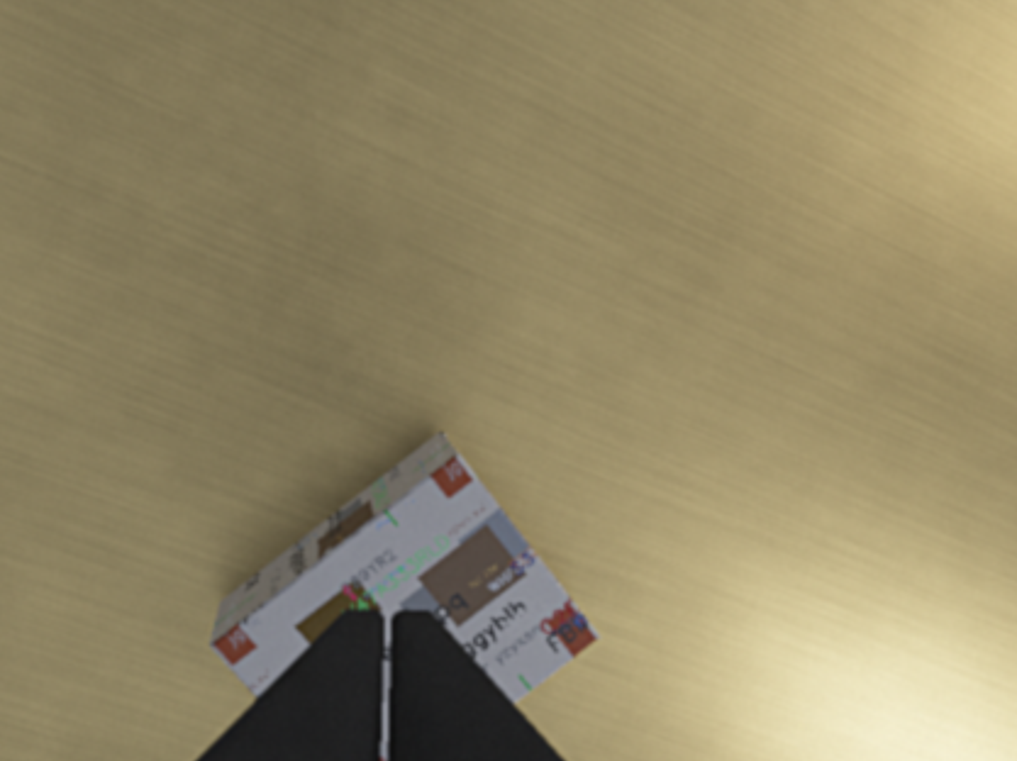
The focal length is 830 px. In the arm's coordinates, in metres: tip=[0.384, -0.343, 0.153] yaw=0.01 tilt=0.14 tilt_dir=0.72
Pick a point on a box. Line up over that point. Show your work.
Box: pixel (410, 562)
Going straight down, the gripper lands at: (348, 453)
Gap right in the picture ≈ 0.016 m
Gap up in the picture ≈ -0.023 m
Picture right, in the arm's axes = (cos(yaw), sin(yaw)) = (cos(0.01), sin(0.01)) = (1.000, 0.010)
Picture up, in the arm's axes = (-sin(yaw), cos(yaw)) = (-0.010, 1.000)
Move = gap right × picture right + gap up × picture up = 0.016 × (1.000, 0.010) + (-0.023) × (-0.010, 1.000) = (0.016, -0.023) m
Target = tip + move = (0.384, -0.343) + (0.016, -0.023) = (0.400, -0.366) m
Distance to move = √(0.016² + (-0.023)²) = 0.028 m
Lined up to begin with (within 0.02 m)? 0.028 ≥ 0.02, so no
